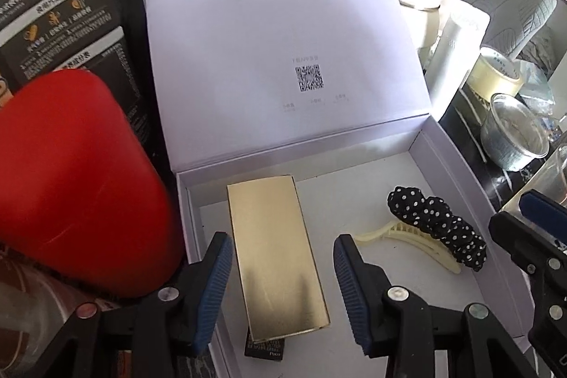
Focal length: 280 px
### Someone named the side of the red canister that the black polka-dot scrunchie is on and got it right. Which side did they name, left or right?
Right

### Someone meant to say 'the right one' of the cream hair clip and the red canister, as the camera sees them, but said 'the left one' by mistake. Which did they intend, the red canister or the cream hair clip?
The cream hair clip

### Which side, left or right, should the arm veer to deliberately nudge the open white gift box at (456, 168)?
Right

